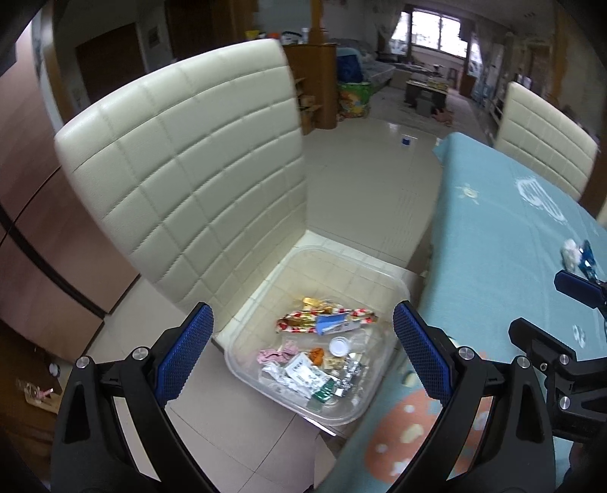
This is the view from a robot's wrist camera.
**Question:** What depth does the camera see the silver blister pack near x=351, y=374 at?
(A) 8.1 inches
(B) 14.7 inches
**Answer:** B

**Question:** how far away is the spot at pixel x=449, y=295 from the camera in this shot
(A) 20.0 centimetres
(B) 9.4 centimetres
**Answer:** A

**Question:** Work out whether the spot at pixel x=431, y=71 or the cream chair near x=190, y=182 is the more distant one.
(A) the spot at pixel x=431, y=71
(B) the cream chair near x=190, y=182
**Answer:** A

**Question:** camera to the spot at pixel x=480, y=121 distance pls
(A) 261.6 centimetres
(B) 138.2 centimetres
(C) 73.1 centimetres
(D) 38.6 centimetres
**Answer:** A

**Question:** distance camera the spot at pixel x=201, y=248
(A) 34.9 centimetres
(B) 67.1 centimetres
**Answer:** A

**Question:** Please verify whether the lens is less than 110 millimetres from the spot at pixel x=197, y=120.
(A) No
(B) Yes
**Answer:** A

